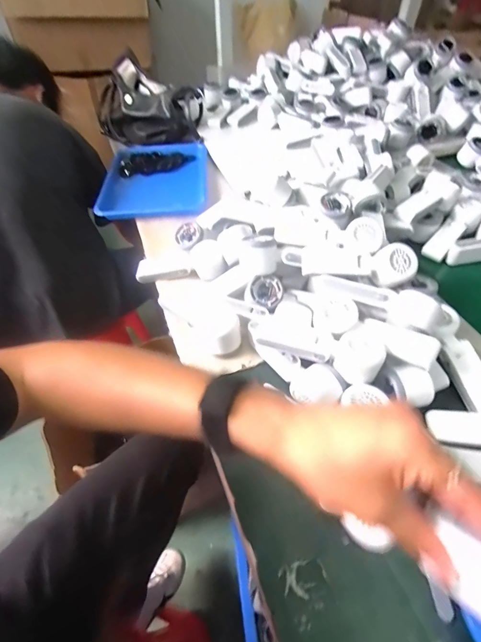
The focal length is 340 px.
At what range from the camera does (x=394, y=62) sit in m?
1.039

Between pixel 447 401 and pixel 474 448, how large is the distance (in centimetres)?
7.6

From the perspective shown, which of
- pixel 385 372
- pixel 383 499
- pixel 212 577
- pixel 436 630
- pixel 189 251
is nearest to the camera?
pixel 383 499

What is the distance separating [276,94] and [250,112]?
0.094 meters

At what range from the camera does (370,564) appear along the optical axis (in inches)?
13.75

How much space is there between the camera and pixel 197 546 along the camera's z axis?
3.284 feet

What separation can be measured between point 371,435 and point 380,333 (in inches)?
11.03

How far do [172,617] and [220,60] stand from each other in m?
1.632

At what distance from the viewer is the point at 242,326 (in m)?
0.525

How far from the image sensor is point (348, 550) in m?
0.358

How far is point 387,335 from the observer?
1.488 feet

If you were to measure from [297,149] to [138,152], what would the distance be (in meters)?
0.470

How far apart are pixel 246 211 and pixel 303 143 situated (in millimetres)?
351

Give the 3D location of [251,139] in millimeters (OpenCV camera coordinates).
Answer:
(32, -539, 1008)

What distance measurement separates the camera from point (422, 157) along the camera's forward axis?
2.827 feet

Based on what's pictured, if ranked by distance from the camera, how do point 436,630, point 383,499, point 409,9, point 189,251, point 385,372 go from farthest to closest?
point 409,9 → point 189,251 → point 385,372 → point 436,630 → point 383,499

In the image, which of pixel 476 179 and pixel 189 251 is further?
pixel 476 179

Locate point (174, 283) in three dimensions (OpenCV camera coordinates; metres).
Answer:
(-0.127, -0.073, 0.655)

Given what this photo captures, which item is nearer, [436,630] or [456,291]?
[436,630]

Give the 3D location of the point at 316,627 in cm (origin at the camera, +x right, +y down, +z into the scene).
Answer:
(7.2, 29.1, 32.2)

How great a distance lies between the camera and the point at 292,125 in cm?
98.5

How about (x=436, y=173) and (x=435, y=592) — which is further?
(x=436, y=173)

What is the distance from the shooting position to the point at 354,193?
665 millimetres
